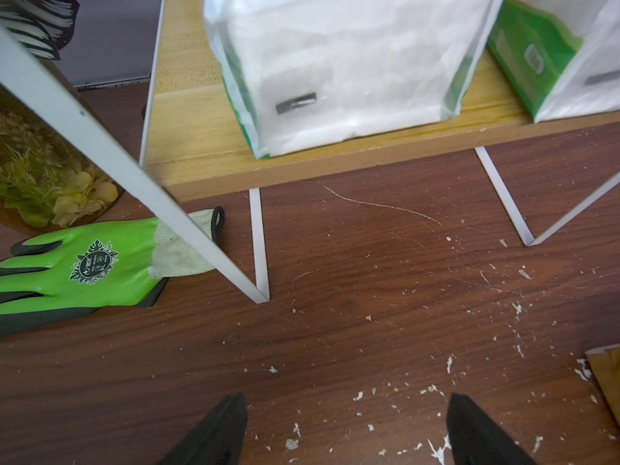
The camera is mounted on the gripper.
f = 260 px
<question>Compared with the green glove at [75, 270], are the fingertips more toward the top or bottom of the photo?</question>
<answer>bottom</answer>
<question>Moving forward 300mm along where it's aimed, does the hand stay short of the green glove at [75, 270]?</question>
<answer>no</answer>
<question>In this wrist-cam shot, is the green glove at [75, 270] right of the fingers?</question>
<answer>no</answer>
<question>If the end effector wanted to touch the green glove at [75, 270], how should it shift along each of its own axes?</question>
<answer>left 257mm / down 42mm / forward 155mm</answer>
